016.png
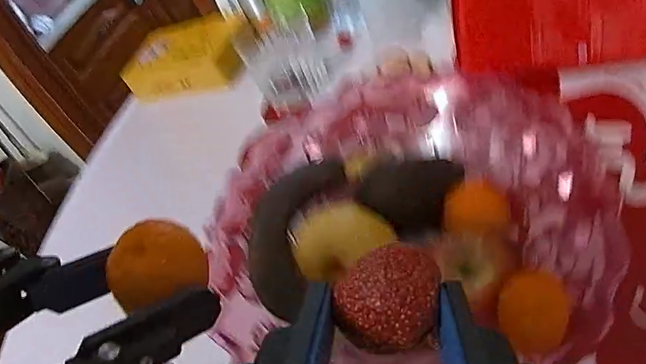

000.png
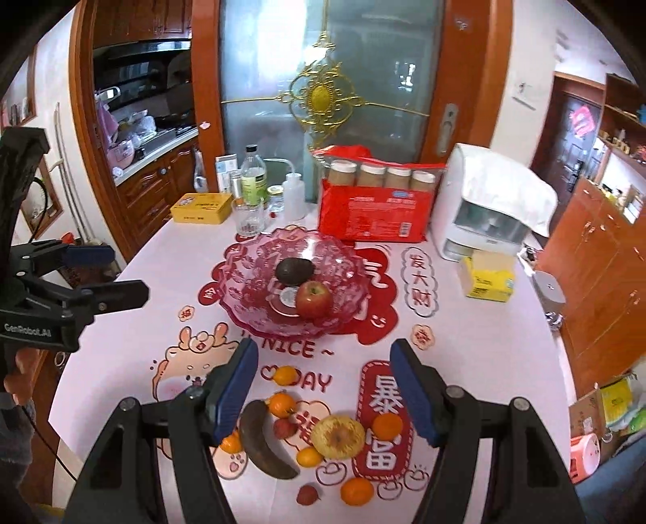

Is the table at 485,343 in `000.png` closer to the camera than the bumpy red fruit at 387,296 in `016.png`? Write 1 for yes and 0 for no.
0
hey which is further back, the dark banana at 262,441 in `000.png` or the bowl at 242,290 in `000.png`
The bowl.
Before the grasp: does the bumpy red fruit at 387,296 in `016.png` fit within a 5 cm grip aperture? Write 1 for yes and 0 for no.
1
